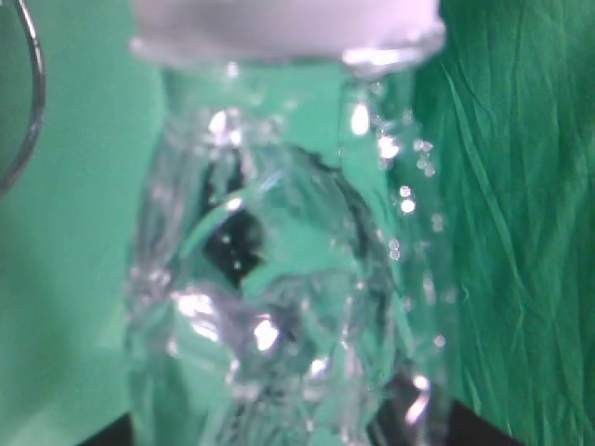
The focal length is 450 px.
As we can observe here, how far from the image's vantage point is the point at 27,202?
0.572 ft

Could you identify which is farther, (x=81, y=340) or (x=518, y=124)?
(x=518, y=124)

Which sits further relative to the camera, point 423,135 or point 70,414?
point 423,135

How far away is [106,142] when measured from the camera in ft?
0.666

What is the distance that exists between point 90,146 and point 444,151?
311 millimetres

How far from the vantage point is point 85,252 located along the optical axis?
0.188 meters

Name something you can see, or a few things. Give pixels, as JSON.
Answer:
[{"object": "bottle", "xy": [279, 280]}]

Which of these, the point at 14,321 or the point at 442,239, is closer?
the point at 14,321

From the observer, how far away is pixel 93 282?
189 mm

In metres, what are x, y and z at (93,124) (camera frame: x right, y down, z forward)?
(-0.090, -0.036, 0.200)

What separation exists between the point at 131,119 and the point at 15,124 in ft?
0.164

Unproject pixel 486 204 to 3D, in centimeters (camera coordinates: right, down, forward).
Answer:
(16.2, -0.2, 39.6)

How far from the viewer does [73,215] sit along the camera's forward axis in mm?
187

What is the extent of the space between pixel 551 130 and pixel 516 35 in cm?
8.4

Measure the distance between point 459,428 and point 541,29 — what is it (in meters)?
0.386

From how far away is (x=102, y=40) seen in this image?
210mm

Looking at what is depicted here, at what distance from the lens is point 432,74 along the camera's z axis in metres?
0.418

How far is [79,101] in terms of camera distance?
19.7cm
